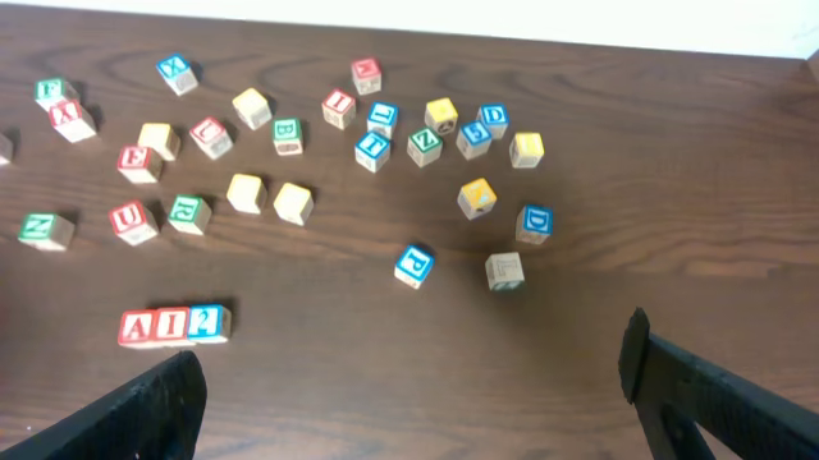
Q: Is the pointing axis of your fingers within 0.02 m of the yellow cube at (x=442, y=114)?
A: no
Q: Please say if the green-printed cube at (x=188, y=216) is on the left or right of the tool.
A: left
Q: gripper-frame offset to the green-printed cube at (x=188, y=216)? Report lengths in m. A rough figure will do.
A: left 0.23, down 0.10, forward 0.32
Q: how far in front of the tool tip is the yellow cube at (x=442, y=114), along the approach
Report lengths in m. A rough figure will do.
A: 0.44
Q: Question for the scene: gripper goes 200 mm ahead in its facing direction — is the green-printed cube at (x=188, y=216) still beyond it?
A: yes
